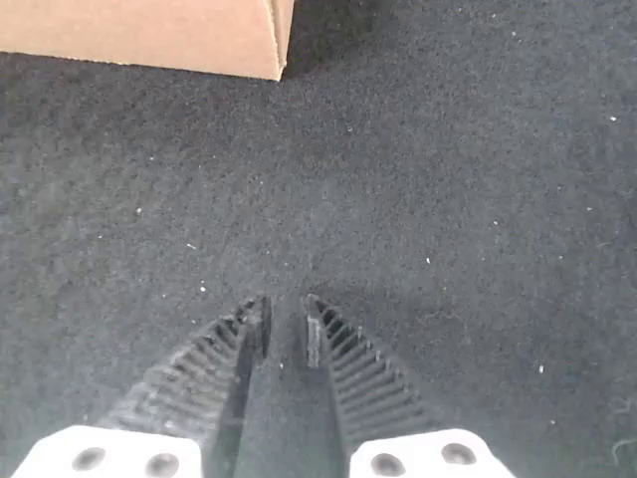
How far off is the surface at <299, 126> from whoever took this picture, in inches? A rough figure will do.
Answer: 7
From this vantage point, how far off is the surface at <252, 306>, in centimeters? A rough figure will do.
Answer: 13
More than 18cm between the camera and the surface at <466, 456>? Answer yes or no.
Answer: No.
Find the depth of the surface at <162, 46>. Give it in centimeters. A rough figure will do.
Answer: 17
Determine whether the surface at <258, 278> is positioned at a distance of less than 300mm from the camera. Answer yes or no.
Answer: Yes.
